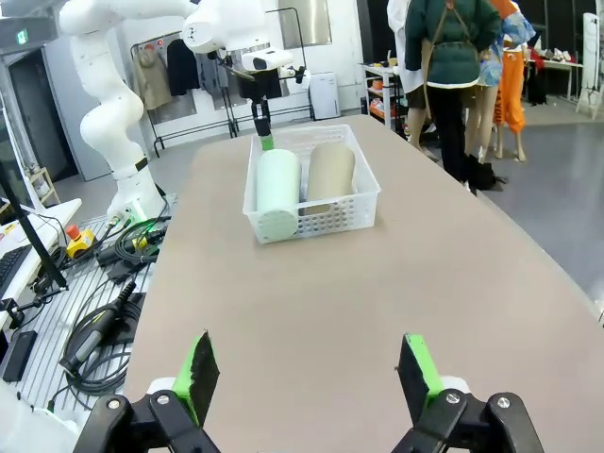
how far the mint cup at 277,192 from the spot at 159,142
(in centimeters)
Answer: ~413.1cm
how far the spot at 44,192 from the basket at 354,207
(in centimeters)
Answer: ~351.1cm
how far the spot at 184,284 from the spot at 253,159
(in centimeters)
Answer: ~27.6cm
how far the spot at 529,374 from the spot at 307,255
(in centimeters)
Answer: ~35.3cm
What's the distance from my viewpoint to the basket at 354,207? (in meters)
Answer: Estimated at 0.520m.
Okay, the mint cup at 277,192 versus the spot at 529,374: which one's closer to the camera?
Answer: That's the spot at 529,374.
